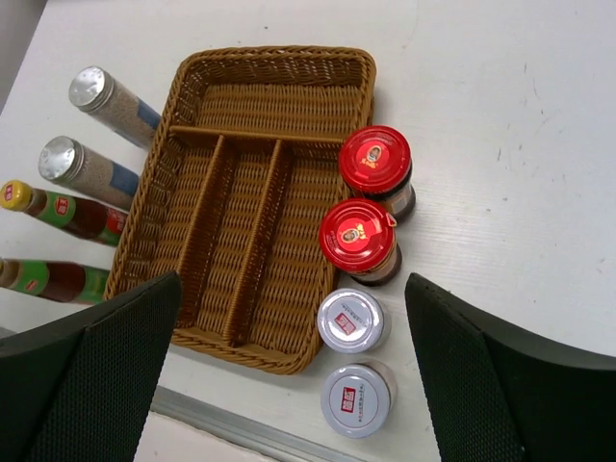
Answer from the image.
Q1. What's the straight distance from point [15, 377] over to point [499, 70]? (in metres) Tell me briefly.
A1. Straight-line distance, point [15, 377] to point [499, 70]: 0.545 m.

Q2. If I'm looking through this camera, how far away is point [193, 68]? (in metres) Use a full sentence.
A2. In this image, the depth of point [193, 68] is roughly 0.549 m.

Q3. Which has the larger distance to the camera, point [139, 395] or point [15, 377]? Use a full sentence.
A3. From the camera's viewpoint, the farther of point [139, 395] and point [15, 377] is point [139, 395].

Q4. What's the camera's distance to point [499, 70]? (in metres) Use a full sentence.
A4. The photo places point [499, 70] at a depth of 0.465 m.

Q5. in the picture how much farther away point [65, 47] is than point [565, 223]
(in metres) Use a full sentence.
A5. From the camera, point [65, 47] is more distant than point [565, 223] by 0.336 m.

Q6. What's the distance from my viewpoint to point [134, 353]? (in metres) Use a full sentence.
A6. The range from the camera to point [134, 353] is 0.109 m.

